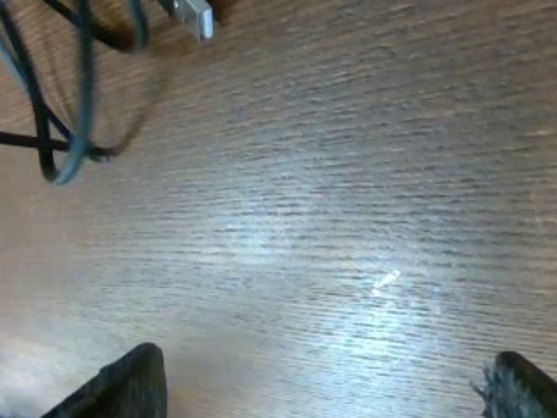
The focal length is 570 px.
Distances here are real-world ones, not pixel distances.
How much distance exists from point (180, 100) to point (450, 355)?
110 millimetres

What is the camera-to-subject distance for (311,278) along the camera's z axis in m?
0.17

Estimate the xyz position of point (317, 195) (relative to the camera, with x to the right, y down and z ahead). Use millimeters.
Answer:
(11, -4, 158)

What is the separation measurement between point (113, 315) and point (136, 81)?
129 mm

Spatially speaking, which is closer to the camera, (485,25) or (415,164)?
(485,25)

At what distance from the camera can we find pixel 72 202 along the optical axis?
0.26 metres

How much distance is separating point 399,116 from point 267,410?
0.14m

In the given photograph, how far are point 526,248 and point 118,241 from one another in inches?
6.74

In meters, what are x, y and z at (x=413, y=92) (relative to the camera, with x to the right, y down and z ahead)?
(0.031, -0.026, 0.125)

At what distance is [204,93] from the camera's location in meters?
0.17

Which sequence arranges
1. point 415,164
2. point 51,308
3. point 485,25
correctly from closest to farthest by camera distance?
point 485,25 → point 415,164 → point 51,308

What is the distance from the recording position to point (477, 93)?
0.12 m

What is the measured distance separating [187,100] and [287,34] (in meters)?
0.05

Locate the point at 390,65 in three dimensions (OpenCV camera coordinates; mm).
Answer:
(26, -32, 126)

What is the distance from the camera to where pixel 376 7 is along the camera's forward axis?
12.2 cm

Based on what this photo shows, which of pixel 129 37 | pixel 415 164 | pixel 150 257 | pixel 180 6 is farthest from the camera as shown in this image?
pixel 150 257

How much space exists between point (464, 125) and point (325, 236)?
0.186 ft

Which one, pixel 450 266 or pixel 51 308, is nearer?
pixel 450 266

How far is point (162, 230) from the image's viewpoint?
219mm

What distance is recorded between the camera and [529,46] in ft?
0.34

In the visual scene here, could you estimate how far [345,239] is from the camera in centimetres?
15.8

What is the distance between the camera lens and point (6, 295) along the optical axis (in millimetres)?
370
